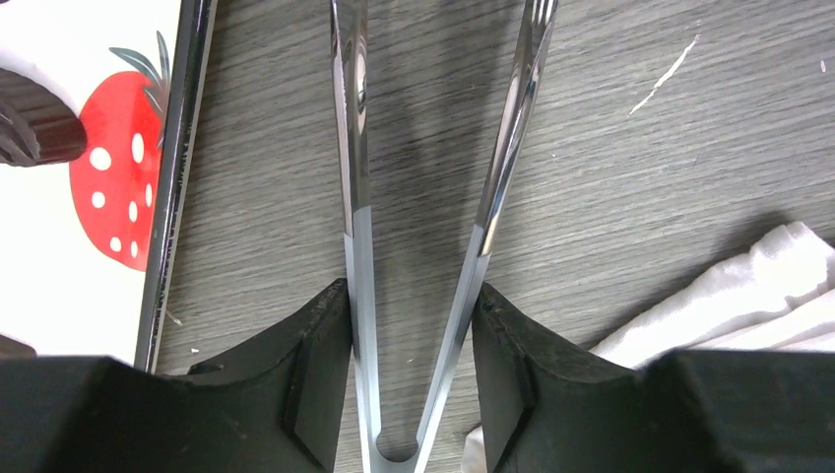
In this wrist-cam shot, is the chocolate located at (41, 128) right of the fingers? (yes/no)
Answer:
No.
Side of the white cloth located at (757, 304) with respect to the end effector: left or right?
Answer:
right
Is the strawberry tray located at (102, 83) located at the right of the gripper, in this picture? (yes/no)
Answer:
No.
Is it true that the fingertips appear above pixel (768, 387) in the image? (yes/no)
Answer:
Yes.
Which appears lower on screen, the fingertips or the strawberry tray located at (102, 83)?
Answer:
The fingertips.
